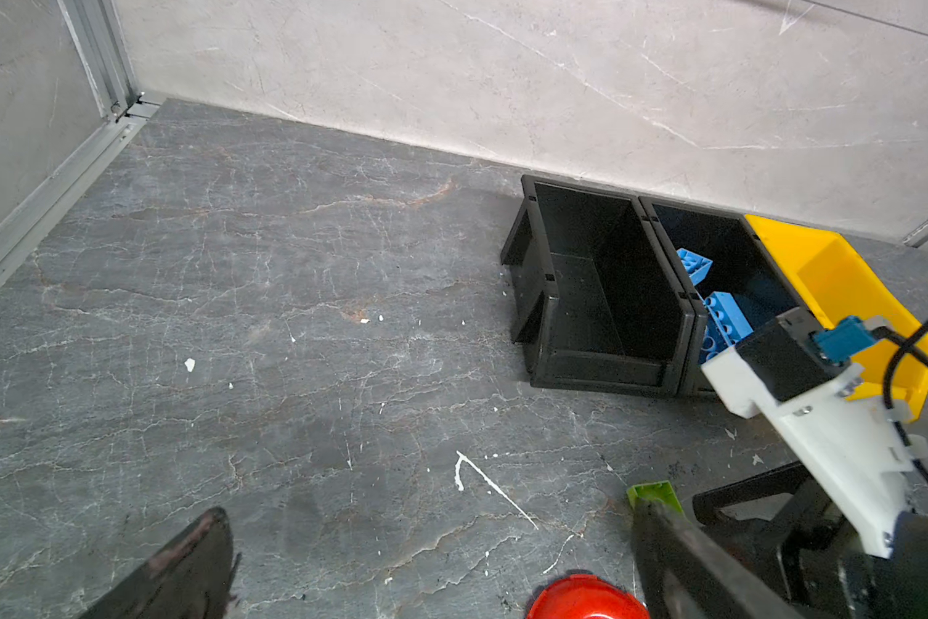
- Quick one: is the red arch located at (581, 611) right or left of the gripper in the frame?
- Right.
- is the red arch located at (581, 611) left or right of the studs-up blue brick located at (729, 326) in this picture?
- Left.
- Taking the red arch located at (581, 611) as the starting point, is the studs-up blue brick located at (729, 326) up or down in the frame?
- Up.
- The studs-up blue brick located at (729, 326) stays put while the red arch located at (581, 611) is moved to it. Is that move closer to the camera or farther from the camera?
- Farther.
